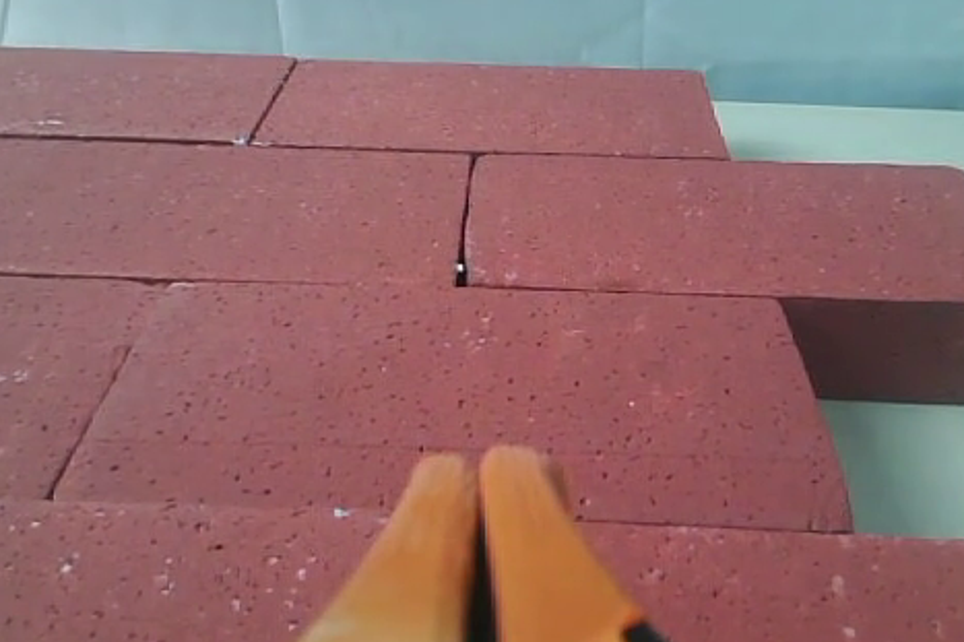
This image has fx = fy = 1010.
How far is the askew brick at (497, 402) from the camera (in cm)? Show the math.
True size: about 23.4 cm
Edge pixels: (114, 387), (820, 416)
Size in the image = sqrt((820 - 114)^2 + (416 - 387)^2) = 707 px
Depth = focal length * true size / size in the image = 1010 * 23.4 / 707 = 33.4 cm
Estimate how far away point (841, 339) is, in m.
0.398
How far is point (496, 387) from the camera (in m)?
0.345
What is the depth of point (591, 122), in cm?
52.6
